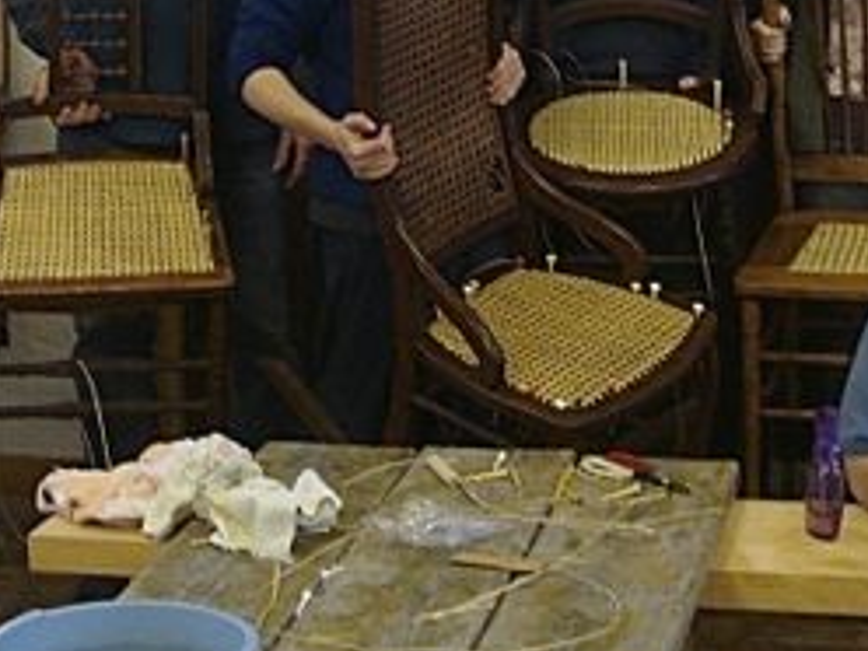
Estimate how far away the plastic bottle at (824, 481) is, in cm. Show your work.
Edges: (826, 406), (826, 542)
Actual span ≈ 16.1 cm
Apparent span = 542 - 406 = 136 px
Focal length ≈ 2410 px
Distance from the camera = focal length * actual span / apparent span = 2410 * 16.1 / 136 = 285.3 cm
